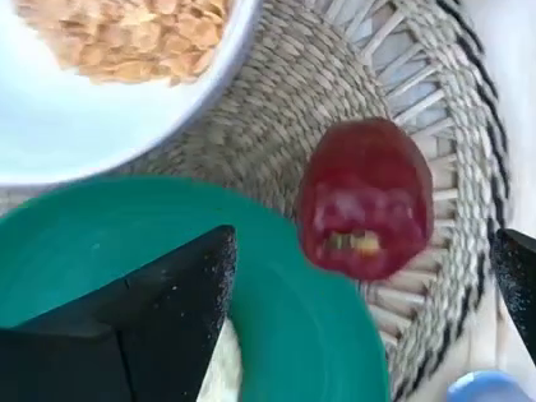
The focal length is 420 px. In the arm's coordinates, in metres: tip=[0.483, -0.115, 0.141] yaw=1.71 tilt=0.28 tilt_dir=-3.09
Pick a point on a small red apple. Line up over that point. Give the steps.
Small red apple: pixel (365, 198)
Where the gripper would land: (352, 209)
Error right in the image ≈ 0.006 m
Error up in the image ≈ 0.005 m
Image right, in the arm's axes = (cos(yaw), sin(yaw)) = (cos(1.71), sin(1.71)) = (-0.139, 0.990)
Image up, in the arm's axes = (-sin(yaw), cos(yaw)) = (-0.990, -0.139)
Move = error right · image right + error up · image up = 0.006 · (-0.139, 0.990) + 0.005 · (-0.990, -0.139) = (-0.006, 0.005) m
Goal = tip + move = (0.483, -0.115) + (-0.006, 0.005) = (0.477, -0.110) m
Distance to move = √((-0.006)² + 0.005²) = 0.008 m
Lined up to begin with (within 0.02 m)? 0.008 < 0.02, so yes
